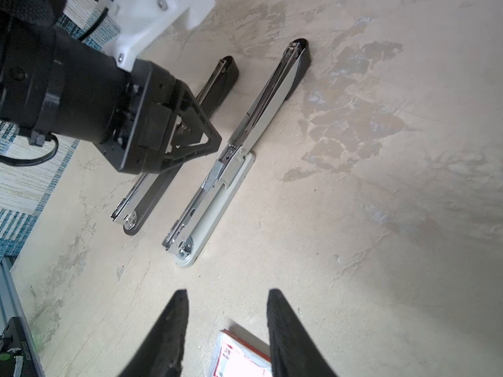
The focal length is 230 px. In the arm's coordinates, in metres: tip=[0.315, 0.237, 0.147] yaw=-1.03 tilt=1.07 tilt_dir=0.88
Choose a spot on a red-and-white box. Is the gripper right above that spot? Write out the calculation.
Red-and-white box: at (240, 361)
Where the gripper would land: (306, 307)
Offset right in the picture ≈ -0.060 m
Offset up in the picture ≈ -0.038 m
Picture right, in the arm's axes = (cos(yaw), sin(yaw)) = (cos(-1.03), sin(-1.03)) = (0.515, -0.857)
Picture up, in the arm's axes = (-sin(yaw), cos(yaw)) = (0.857, 0.515)
Move = offset right × picture right + offset up × picture up = -0.060 × (0.515, -0.857) + (-0.038) × (0.857, 0.515) = (-0.063, 0.032) m
Target = tip + move = (0.315, 0.237) + (-0.063, 0.032) = (0.252, 0.269) m
Length of the move = √((-0.063)² + 0.032²) = 0.071 m
Lined up (within 0.02 m)? 0.071 ≥ 0.02, so no
